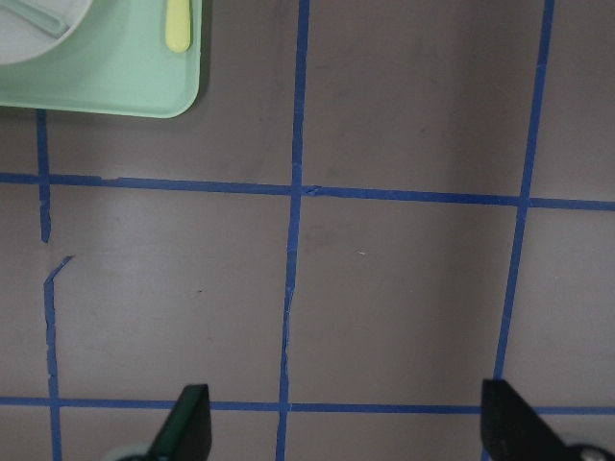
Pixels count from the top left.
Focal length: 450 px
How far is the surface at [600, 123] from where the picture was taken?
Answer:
45.5 cm
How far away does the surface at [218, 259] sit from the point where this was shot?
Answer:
45.8 cm
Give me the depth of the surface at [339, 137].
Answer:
44.1 cm
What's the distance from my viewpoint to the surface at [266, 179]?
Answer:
44.5 cm
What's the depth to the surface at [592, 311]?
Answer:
49.5 cm
